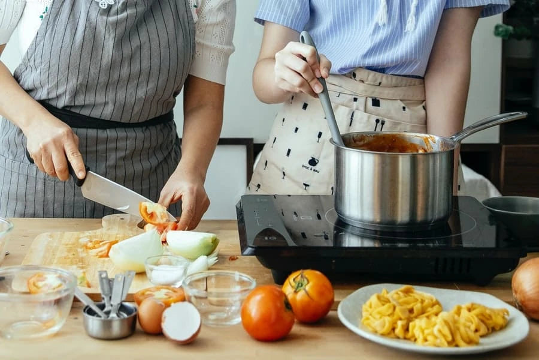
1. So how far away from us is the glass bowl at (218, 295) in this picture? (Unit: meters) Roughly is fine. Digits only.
1.5
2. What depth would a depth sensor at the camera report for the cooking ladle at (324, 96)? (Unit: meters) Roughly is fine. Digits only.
1.8
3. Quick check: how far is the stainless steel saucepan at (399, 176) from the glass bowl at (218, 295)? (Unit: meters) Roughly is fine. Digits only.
0.3
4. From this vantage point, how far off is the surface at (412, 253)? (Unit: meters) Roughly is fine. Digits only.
1.6
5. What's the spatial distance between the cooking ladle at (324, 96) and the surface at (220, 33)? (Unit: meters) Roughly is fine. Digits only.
0.4
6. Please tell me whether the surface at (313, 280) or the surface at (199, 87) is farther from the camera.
surface at (199, 87)
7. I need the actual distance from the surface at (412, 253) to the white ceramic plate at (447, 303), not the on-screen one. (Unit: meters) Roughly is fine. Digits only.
0.1
